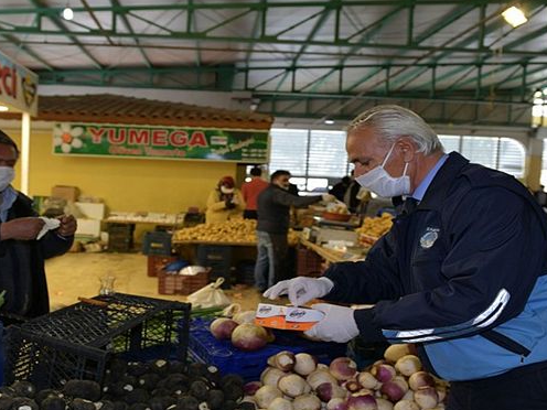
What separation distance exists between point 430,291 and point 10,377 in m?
1.63

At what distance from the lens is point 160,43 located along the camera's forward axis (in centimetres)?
1689

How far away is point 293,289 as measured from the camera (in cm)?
271

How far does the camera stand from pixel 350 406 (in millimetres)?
2970

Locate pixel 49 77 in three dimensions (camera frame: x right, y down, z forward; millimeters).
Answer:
(-7318, -4154, 20576)

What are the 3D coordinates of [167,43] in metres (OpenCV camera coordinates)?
(-2.85, -4.32, 17.09)

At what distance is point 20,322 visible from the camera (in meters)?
3.10

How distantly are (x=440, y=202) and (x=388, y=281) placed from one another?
2.13 feet

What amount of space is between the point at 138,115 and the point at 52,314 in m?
11.4

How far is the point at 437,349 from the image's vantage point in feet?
7.37

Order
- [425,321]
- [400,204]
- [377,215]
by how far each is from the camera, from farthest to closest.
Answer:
[377,215]
[400,204]
[425,321]

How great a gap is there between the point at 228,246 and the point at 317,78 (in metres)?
11.7

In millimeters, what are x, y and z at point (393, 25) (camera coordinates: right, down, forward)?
(2737, -4115, 15023)

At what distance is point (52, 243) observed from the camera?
147 inches

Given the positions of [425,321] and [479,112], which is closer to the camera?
[425,321]

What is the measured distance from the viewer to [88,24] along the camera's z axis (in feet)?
47.0

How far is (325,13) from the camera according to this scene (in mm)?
13066

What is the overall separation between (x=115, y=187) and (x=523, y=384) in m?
12.8

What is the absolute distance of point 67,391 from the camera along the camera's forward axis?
7.01ft

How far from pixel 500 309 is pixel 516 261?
0.50 ft

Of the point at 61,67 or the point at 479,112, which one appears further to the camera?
the point at 479,112

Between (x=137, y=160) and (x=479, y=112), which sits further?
(x=479, y=112)

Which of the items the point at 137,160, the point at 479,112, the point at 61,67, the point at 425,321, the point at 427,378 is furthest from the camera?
the point at 479,112
